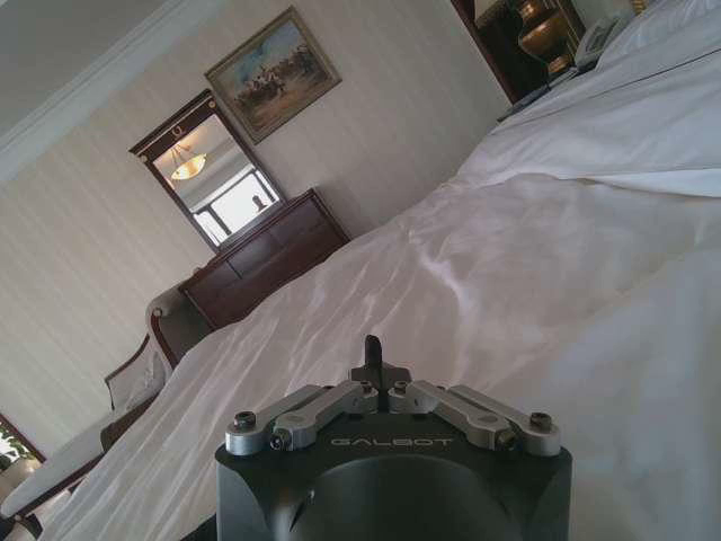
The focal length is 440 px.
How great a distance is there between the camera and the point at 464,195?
1099 mm

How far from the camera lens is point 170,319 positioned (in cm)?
287.2

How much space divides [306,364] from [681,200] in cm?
49.2

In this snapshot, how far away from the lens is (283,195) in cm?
329.7

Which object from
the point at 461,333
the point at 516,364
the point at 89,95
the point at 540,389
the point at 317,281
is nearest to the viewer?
the point at 540,389

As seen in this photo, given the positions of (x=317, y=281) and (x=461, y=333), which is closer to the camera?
(x=461, y=333)

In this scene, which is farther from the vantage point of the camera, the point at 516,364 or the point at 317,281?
the point at 317,281

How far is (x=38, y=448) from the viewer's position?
3635 mm

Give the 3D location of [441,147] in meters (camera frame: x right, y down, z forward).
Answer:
(0.631, -0.945, 3.283)

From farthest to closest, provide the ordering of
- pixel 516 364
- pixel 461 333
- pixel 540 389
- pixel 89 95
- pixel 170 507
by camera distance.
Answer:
1. pixel 89 95
2. pixel 170 507
3. pixel 461 333
4. pixel 516 364
5. pixel 540 389

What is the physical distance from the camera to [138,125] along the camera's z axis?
125.41 inches

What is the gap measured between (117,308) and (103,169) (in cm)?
106.3

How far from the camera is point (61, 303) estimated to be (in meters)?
3.42

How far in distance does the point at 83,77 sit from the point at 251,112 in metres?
1.18

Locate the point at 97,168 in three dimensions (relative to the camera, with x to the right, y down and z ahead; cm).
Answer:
(-191.4, -78.0, 323.4)

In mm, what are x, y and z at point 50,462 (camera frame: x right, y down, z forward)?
(-2194, 1354, 3130)

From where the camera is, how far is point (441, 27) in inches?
122.70

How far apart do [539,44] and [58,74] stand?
116.21 inches

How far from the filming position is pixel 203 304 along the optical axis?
2.99 m

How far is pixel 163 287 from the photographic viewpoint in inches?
134.74

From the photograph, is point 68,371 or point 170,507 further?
point 68,371

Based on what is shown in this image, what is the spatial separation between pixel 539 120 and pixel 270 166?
2626 millimetres

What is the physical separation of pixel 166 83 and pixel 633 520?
3608mm
